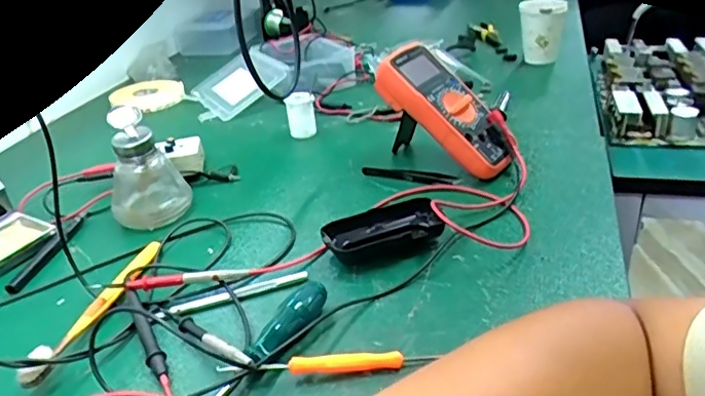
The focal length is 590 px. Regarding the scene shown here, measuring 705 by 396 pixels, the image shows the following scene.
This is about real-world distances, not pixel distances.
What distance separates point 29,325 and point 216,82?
56.0cm

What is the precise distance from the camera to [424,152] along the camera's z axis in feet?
2.295

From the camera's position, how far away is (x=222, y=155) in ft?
2.439

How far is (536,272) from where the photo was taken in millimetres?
492

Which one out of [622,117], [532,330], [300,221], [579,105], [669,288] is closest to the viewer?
[532,330]

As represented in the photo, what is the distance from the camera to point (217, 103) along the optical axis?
89.4 centimetres

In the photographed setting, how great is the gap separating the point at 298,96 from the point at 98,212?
284 mm

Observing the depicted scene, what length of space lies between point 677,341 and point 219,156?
57.8 centimetres

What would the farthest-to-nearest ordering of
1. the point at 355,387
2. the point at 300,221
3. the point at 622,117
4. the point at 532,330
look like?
the point at 622,117, the point at 300,221, the point at 355,387, the point at 532,330

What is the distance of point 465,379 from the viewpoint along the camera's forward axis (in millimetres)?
230

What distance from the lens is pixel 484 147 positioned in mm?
620

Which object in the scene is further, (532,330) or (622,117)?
(622,117)

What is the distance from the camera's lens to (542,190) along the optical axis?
1.920 feet

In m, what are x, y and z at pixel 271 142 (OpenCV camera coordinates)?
(-0.106, -0.074, 0.769)

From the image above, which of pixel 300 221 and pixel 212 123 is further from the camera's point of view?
pixel 212 123

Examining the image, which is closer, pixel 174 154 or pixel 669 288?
pixel 174 154

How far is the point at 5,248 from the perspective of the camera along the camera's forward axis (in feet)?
1.879

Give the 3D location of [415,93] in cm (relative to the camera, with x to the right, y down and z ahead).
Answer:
(6.7, -11.0, 61.6)

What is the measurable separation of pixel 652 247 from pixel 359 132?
3.951 feet

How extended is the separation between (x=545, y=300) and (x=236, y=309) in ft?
0.814

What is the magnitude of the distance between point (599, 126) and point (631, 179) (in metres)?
0.119

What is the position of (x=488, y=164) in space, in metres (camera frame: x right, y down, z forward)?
(0.142, -0.035, 0.612)

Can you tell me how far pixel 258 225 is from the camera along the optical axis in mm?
592
